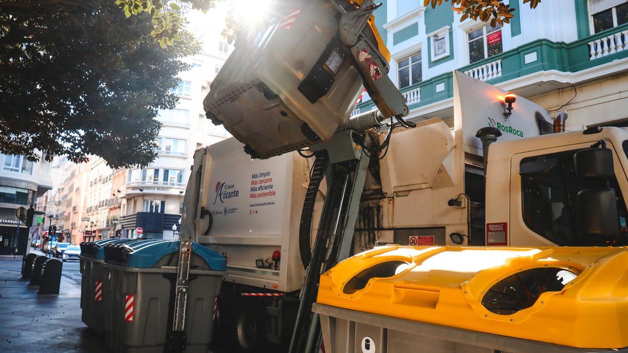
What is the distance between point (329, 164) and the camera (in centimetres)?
495

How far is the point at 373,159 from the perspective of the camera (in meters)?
4.75

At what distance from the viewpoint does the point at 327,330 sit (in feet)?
9.19

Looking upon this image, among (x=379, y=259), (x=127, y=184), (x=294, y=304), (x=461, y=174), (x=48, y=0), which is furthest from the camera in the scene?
(x=127, y=184)

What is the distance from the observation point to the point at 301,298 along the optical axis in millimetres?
4629

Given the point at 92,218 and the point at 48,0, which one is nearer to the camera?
the point at 48,0

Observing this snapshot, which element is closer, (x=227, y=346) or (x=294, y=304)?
(x=294, y=304)

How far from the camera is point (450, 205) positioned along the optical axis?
3.94 meters

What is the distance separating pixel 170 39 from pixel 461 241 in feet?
15.6

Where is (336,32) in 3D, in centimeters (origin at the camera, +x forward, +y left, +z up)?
(402, -20, 125)

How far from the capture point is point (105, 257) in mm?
6277

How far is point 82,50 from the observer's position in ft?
29.9

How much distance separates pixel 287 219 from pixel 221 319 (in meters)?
1.99

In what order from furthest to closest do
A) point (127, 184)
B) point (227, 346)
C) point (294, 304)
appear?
point (127, 184)
point (227, 346)
point (294, 304)

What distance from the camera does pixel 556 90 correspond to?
11227 millimetres

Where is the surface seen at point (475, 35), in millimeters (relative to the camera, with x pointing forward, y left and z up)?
(13469, -4707, 4091)

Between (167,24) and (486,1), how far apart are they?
13.5 feet

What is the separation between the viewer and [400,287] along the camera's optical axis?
2418 mm

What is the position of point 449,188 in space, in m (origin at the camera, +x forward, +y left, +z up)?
(4.01, -1.18, -0.10)

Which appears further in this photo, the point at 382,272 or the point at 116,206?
the point at 116,206

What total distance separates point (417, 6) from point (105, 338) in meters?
13.5

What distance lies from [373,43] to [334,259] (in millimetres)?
2101

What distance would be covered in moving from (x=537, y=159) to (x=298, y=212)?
269cm
